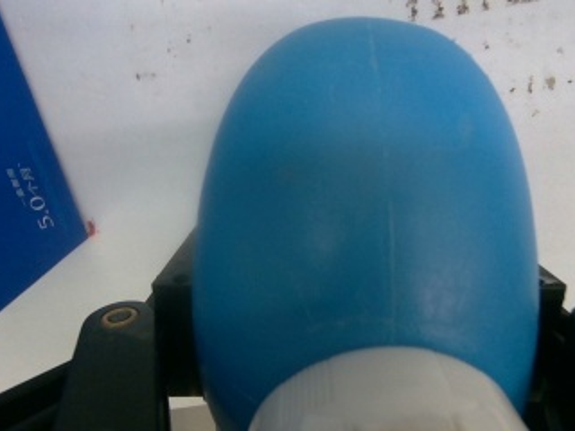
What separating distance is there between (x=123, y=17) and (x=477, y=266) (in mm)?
194

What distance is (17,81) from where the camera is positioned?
190 millimetres

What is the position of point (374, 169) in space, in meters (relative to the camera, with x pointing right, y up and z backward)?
(0.015, 0.008, -0.066)

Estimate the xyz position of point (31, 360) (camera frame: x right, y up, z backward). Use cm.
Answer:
(-17.2, -9.7, -26.6)

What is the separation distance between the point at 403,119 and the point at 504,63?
0.16m

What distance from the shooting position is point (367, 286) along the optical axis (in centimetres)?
6.1

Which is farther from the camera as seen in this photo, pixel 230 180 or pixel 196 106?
pixel 196 106

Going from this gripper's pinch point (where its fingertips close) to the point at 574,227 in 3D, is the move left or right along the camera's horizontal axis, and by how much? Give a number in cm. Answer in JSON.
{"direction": "right", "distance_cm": 15.5}

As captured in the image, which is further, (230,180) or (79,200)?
(79,200)

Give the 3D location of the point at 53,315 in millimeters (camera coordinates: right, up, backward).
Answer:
(-149, -63, -252)

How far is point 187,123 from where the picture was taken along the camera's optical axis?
205 mm

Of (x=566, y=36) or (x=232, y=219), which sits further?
(x=566, y=36)

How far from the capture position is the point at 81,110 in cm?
20.4

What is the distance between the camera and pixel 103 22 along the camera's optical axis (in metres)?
0.19

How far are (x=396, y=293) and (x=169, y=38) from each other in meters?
0.18

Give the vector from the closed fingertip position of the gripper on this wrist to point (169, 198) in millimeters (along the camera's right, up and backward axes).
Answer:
(-79, 17, -108)

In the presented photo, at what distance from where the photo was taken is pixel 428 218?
0.210 feet

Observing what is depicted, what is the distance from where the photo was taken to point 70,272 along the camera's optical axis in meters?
0.24

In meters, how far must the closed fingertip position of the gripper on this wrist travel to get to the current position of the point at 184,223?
0.13

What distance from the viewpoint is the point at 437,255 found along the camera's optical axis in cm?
6.3

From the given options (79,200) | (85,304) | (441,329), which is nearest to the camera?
(441,329)

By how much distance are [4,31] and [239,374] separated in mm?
207

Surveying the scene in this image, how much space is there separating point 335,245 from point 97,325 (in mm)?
45

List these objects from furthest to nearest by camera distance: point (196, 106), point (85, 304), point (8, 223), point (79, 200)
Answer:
1. point (85, 304)
2. point (79, 200)
3. point (196, 106)
4. point (8, 223)

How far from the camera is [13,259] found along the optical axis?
173 millimetres

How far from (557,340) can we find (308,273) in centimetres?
5.3

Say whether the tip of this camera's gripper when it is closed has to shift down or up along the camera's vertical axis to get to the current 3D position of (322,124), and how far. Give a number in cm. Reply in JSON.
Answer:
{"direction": "up", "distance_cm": 2.4}
